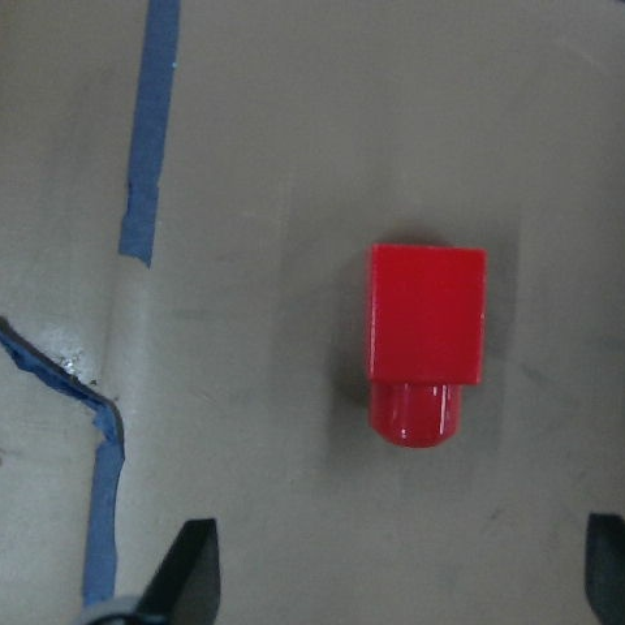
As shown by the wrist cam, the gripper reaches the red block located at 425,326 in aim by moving up.
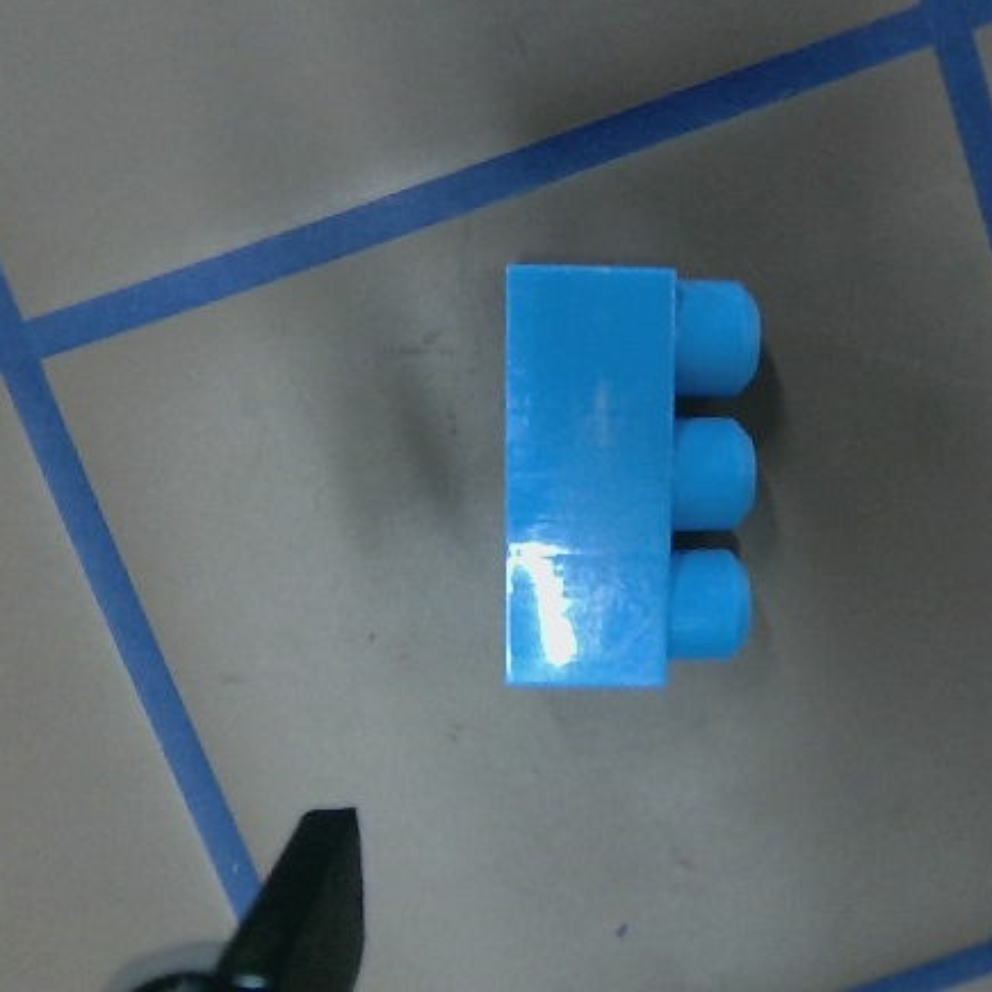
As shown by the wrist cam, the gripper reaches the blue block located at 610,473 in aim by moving up.
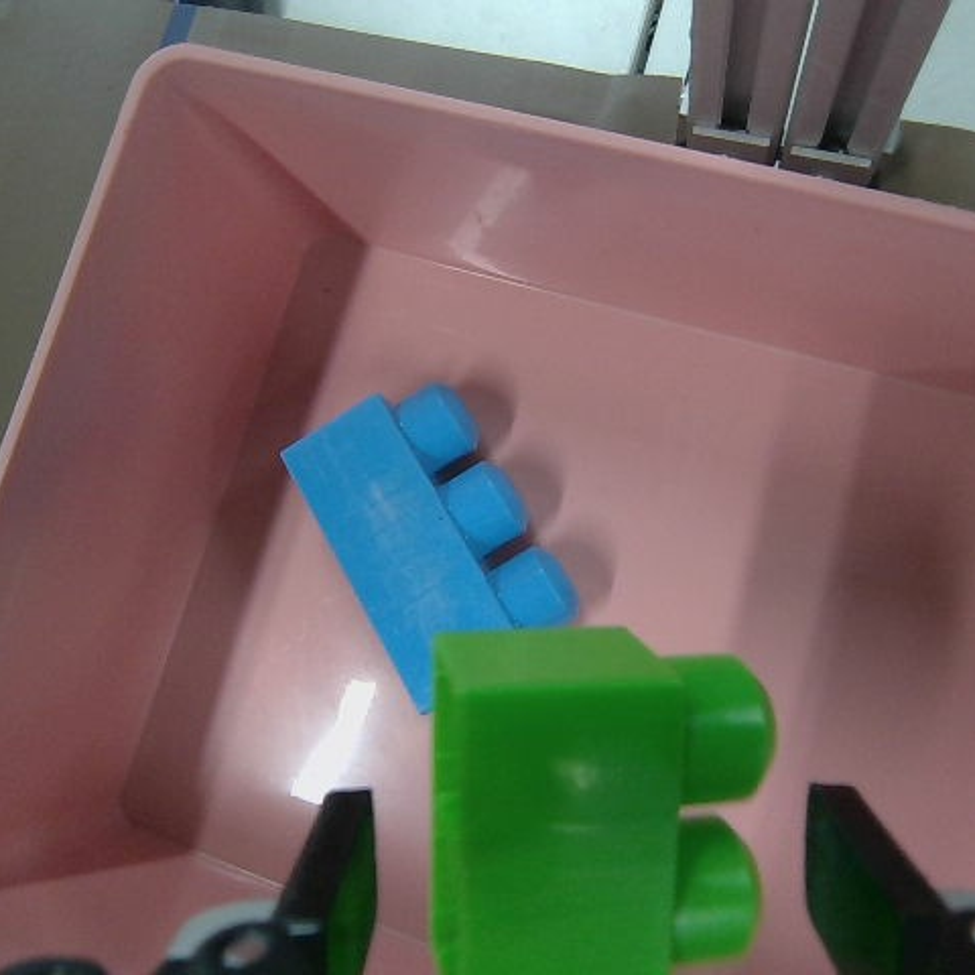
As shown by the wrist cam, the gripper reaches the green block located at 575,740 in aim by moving up.
